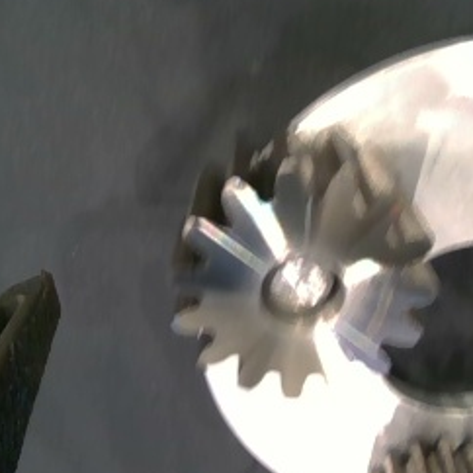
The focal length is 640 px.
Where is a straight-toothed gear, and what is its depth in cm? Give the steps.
Pixel: (309, 270)
Edge pixels: (202, 334), (413, 215)
Size in pixels = √((413 - 202)² + (334 - 215)²) = 242 px
True size ≈ 4.5 cm
Distance = focal length · true size / size in pixels = 640 · 4.5 / 242 = 11.9 cm
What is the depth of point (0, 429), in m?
0.096
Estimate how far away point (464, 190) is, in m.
0.138
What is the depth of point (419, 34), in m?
0.130
